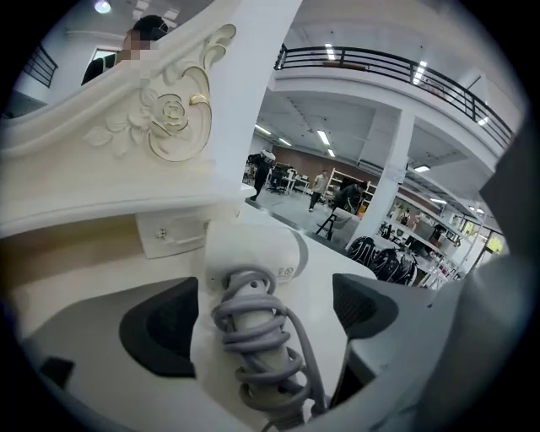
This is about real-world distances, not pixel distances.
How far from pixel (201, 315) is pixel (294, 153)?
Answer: 205.5 in
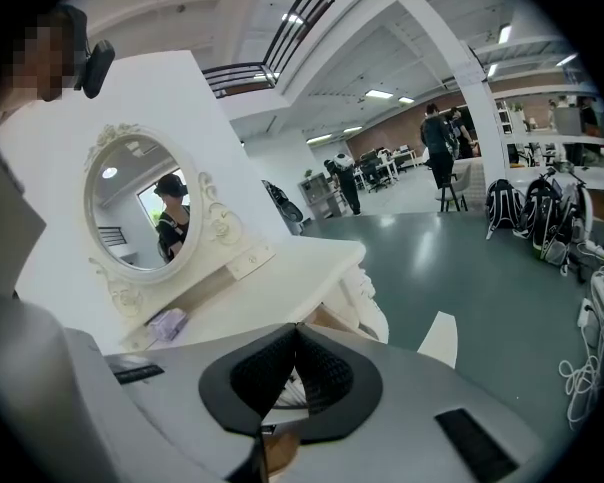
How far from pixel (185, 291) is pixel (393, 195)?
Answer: 160.1 in
